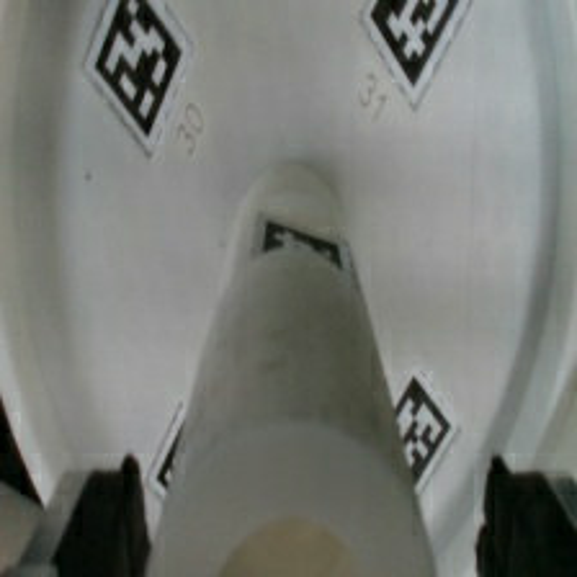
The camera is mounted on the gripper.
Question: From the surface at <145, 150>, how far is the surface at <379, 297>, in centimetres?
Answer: 8.7 centimetres

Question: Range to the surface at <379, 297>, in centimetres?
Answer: 14.9 centimetres

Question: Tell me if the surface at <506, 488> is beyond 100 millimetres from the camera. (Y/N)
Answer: N

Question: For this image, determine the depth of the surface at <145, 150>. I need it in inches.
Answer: 5.4 inches

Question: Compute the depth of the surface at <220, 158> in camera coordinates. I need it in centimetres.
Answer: 13.8 centimetres

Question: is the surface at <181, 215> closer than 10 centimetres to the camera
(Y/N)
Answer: N

